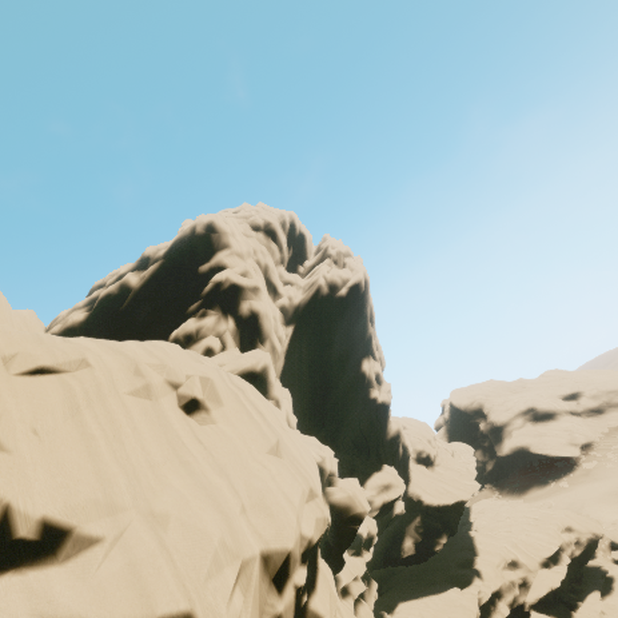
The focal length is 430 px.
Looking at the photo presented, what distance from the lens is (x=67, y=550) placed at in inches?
311

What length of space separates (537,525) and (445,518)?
12618mm

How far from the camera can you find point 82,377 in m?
11.2

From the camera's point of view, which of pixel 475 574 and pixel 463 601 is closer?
pixel 463 601

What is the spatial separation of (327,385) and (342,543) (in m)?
17.8

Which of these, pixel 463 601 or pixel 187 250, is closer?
pixel 187 250

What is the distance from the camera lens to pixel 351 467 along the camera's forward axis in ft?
128

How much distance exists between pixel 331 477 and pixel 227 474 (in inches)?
512

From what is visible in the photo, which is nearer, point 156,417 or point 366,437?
point 156,417

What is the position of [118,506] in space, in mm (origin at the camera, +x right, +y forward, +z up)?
(-4093, 8933, -4201)

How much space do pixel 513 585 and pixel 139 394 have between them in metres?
44.8

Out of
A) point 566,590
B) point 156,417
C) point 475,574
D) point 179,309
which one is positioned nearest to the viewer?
point 156,417

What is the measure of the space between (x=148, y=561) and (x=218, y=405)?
5.64m

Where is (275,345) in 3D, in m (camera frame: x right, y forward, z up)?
(-2.64, 31.99, -2.68)

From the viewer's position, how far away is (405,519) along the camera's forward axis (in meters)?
45.8

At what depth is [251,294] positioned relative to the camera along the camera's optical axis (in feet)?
100

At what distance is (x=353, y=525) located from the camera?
69.6 ft

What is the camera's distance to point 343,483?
22.7 meters

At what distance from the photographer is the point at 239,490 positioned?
1050 centimetres

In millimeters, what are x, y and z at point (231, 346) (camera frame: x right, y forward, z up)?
(-5108, 27352, -2404)

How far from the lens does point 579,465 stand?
268ft

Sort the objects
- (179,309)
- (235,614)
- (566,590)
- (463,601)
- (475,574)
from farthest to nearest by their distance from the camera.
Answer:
(566,590), (475,574), (463,601), (179,309), (235,614)

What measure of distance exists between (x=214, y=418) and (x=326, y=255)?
3105 centimetres
